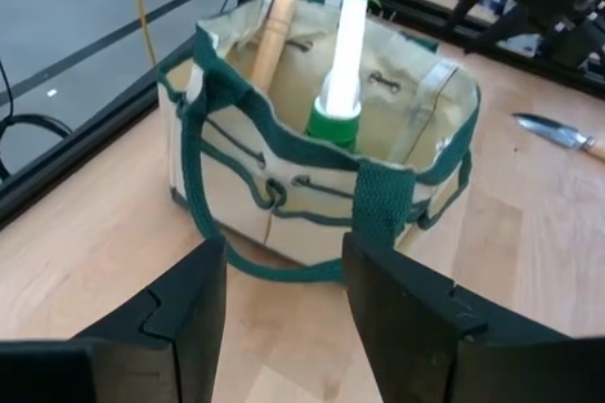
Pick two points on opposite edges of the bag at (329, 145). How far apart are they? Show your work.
Actual size ≈ 19.4 cm
Opposite edges: (164, 123), (470, 164)
Size in the image = √((470 − 164)² + (164 − 123)²) = 309 px
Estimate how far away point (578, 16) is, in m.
0.353
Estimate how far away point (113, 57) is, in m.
1.911
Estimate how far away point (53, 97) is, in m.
1.672
